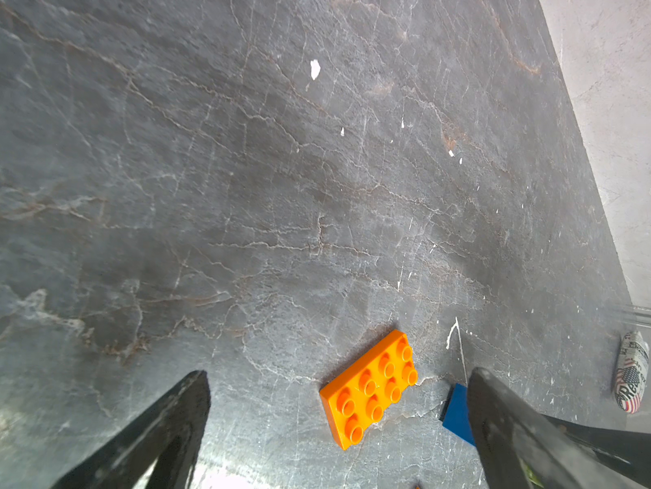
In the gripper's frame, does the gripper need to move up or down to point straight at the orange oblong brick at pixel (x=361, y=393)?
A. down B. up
A
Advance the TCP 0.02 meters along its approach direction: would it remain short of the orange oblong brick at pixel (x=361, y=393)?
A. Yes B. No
A
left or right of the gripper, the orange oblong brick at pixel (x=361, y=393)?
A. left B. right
B
